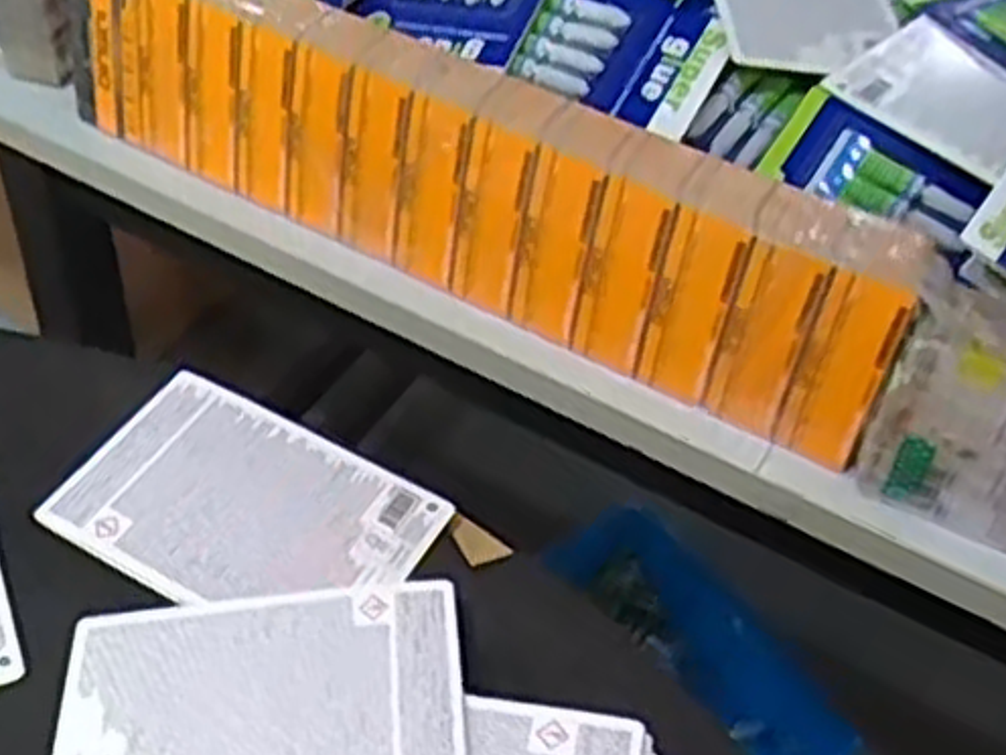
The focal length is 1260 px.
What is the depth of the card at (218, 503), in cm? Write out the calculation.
Edges: (108, 439), (399, 583)
Physical size ≈ 15.7 cm
Apparent size = √((399 - 108)² + (583 - 439)²) = 325 px
Distance from the camera = focal length × physical size / apparent size = 1260 × 15.7 / 325 = 60.9 cm
